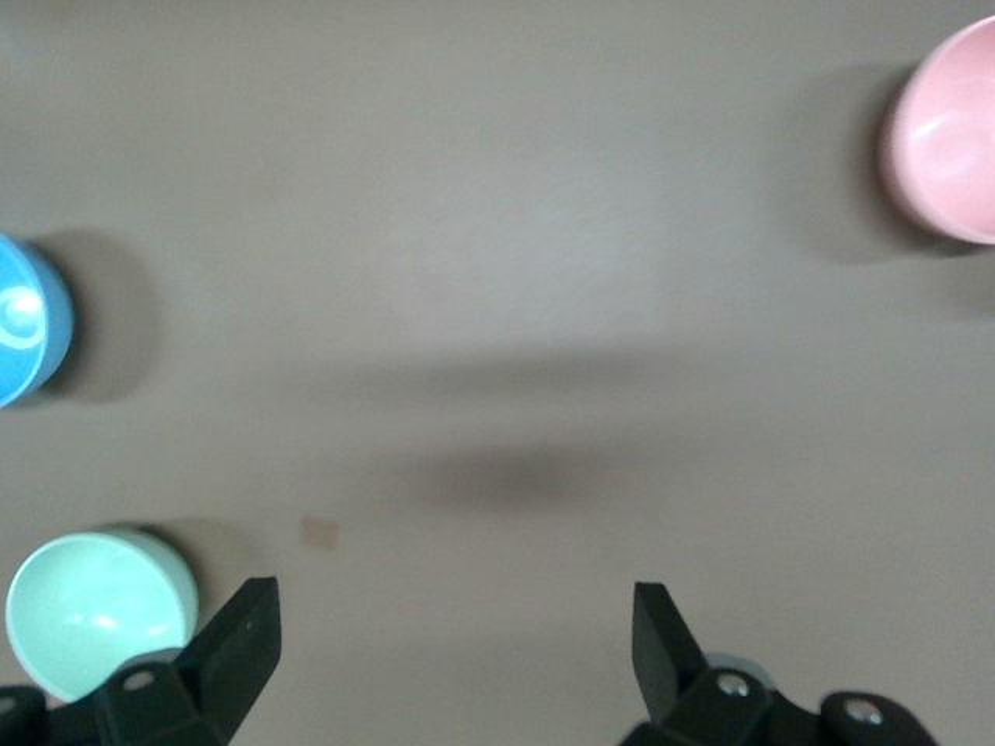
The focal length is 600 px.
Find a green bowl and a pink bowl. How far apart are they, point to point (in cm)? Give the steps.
Green bowl: pixel (94, 630), depth ≈ 46.8 cm
Pink bowl: pixel (949, 139), depth ≈ 40.0 cm
Gap in the image plane ≈ 71.7 cm
Depth gap = 46.8 - 40.0 = 6.8 cm
Distance = sqrt(gap in the image plane^2 + depth gap^2) = sqrt(71.7^2 + 6.8^2) = 72.0 cm
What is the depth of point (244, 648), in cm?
12.9
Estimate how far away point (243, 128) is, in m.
0.439
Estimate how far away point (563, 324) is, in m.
0.443
